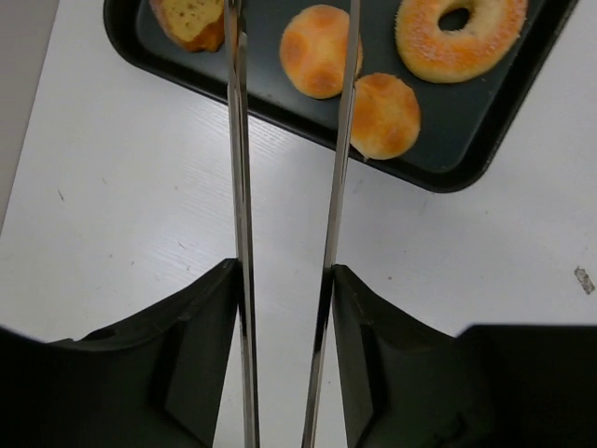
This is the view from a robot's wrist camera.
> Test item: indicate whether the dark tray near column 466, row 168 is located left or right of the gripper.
right
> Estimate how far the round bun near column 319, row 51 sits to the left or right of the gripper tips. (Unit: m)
right by 0.020 m
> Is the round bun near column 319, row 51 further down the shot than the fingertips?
no
